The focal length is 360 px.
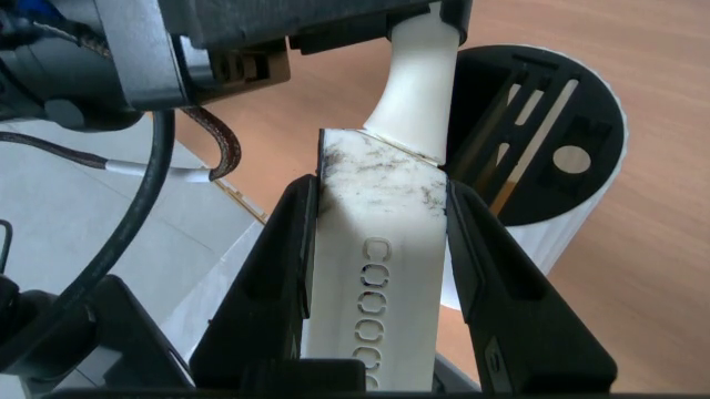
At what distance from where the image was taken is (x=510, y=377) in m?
0.071

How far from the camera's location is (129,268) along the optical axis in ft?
3.703

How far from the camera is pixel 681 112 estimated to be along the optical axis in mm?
411

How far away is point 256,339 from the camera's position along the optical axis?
2.74 inches

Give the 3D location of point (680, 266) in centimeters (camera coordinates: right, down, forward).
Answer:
(31.5, 6.6, 33.9)

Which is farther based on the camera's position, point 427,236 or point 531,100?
point 531,100

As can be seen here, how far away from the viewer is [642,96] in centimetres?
43.4

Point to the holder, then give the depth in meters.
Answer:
[568, 144], 0.212 meters

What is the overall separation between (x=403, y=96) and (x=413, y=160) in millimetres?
22

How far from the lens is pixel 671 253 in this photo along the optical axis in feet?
1.135

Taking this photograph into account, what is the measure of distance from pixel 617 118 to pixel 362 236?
18.6 cm

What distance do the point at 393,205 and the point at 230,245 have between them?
4.423 feet

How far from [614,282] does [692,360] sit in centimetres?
8.0

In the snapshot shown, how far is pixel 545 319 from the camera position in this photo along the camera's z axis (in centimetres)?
7.4

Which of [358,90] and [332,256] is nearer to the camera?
[332,256]

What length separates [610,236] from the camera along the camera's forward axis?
14.49 inches

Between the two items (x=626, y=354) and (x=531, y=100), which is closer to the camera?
(x=531, y=100)

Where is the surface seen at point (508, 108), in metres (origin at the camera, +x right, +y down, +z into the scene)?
(0.103, -0.059, 0.235)
